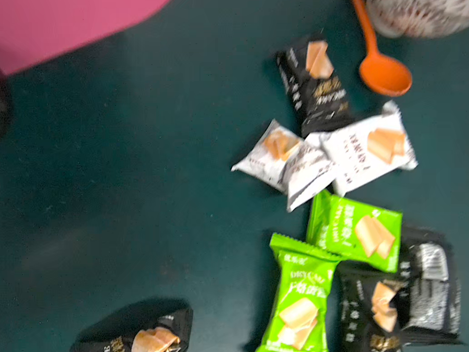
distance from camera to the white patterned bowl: 228 mm
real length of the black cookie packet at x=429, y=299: 84 mm
